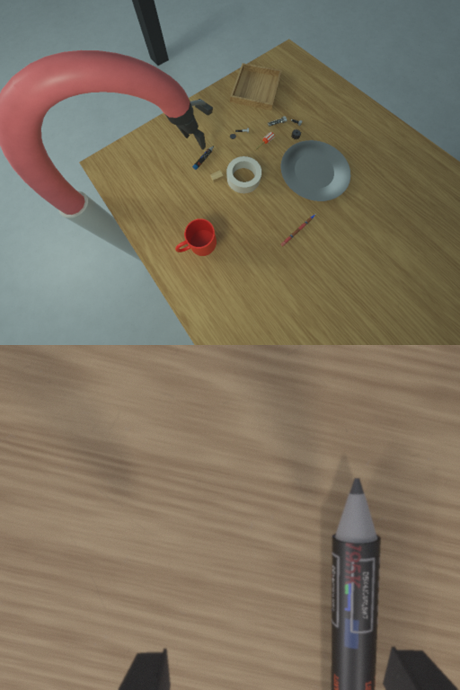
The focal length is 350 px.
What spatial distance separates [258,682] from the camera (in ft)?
0.551

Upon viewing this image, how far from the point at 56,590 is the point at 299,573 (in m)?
0.111

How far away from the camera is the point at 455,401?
13.6cm

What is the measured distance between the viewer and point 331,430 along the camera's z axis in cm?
14.0

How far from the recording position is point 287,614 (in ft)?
0.523

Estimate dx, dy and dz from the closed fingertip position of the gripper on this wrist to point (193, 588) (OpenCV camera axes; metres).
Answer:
(-0.031, -0.011, 0.057)

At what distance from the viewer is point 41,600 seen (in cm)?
16.2

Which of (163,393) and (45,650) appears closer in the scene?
(163,393)

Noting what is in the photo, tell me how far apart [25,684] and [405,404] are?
0.216m

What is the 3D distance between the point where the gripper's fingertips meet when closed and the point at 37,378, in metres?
0.140

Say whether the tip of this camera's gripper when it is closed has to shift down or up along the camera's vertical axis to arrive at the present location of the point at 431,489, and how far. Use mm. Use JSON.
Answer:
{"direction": "up", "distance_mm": 55}

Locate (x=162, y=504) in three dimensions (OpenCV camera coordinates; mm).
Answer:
(-29, -6, 149)

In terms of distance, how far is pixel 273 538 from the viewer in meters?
0.151

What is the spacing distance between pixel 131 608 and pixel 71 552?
0.037 meters

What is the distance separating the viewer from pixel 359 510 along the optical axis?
133 millimetres

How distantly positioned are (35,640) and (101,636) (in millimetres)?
32

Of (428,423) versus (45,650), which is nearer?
(428,423)

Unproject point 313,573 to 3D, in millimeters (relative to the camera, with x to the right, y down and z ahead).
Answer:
(37, 25, 154)

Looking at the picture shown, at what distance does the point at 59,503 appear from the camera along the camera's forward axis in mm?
151

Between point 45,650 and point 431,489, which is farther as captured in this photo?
point 45,650

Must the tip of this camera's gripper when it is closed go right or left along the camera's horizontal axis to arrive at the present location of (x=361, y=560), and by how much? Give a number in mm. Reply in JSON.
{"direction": "right", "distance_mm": 36}

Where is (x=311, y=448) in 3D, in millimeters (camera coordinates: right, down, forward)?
(33, -28, 142)

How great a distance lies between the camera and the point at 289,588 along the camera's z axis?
156 mm

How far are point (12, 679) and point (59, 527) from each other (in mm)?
84

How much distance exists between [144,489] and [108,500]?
0.017 metres
